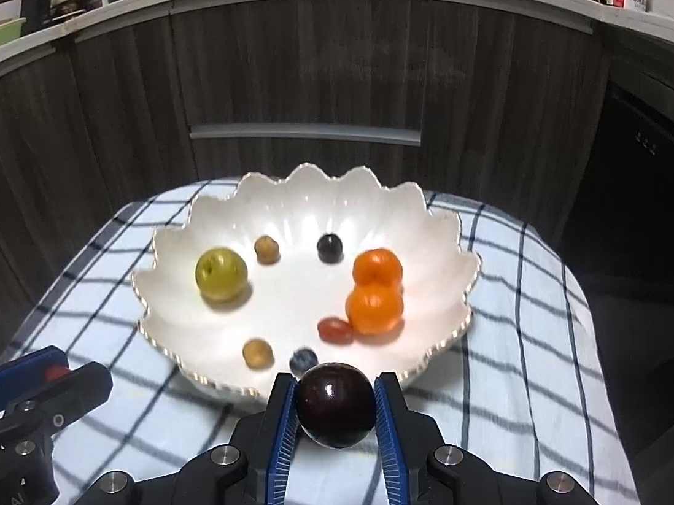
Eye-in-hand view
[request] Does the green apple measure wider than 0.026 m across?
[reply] yes
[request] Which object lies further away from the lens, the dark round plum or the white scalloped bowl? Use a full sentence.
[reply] Out of the dark round plum and the white scalloped bowl, the one further from the camera is the white scalloped bowl.
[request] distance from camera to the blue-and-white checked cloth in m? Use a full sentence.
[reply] Measured from the camera, the blue-and-white checked cloth is 0.297 m away.
